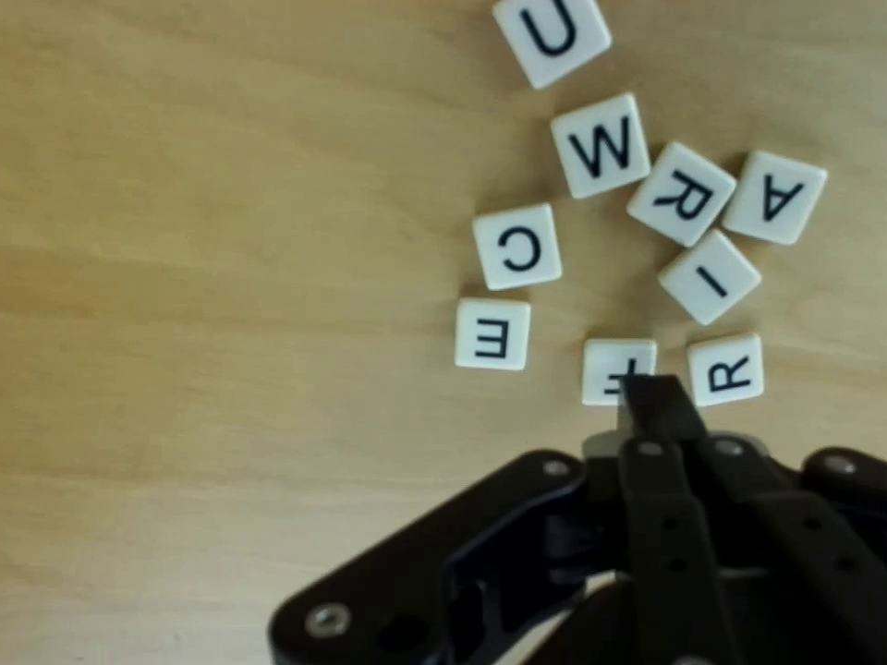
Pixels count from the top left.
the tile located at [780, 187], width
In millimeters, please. 18
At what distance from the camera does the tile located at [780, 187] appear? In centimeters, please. 15.5
